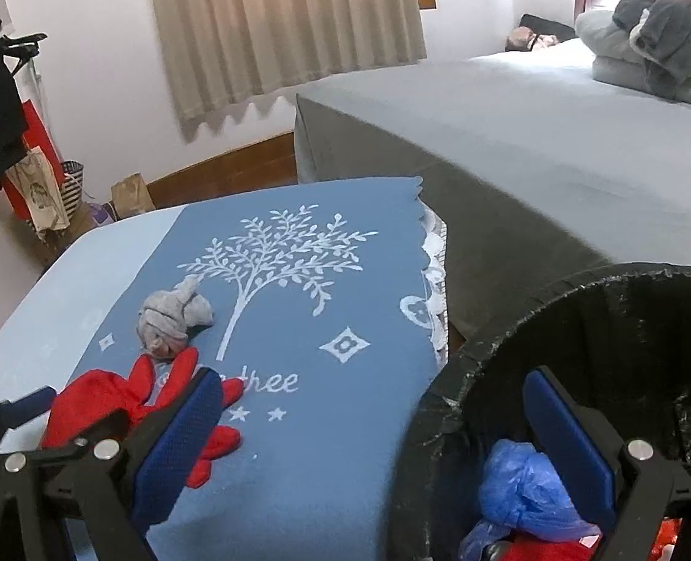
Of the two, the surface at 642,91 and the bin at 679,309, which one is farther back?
The surface at 642,91

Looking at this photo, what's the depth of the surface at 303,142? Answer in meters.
Roughly 1.633 m

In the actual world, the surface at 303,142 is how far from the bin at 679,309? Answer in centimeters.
Roughly 164.1 cm

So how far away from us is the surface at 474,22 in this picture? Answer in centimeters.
Roughly 206.4 cm

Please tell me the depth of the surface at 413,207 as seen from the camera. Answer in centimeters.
Roughly 38.0 cm

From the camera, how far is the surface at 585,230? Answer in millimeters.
Roughly 398 mm

